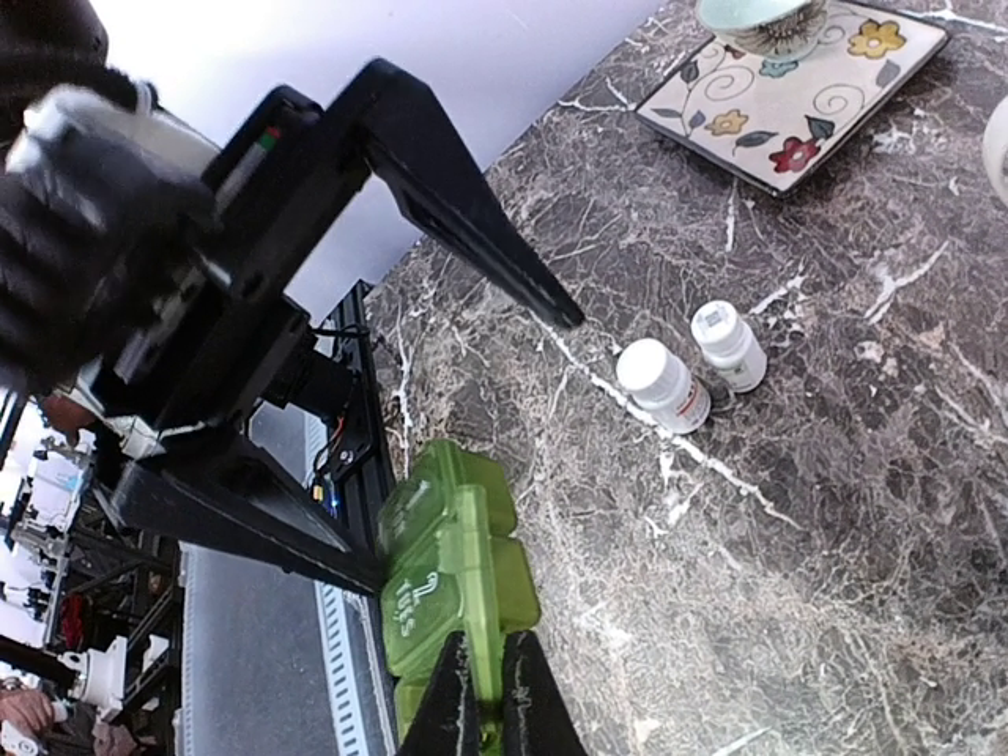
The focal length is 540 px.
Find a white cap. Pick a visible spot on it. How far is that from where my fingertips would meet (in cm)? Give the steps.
Where the fingertips would meet: pixel (491, 653), depth ~ 9.4 cm
White cap: pixel (649, 370), depth ~ 25.7 cm
Ahead = object depth - fingertip depth = 25.7 - 9.4 = 16.3 cm
Right of the fingertips ~ 7.8 cm
Down from the fingertips ~ -5.6 cm
Straight-line distance = sqrt(ahead**2 + right**2 + down**2) = sqrt(16.3**2 + 7.8**2 + (-5.6)**2) = 18.9 cm
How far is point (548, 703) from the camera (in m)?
0.07
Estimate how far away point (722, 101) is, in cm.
37.5
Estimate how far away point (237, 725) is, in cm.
45.8
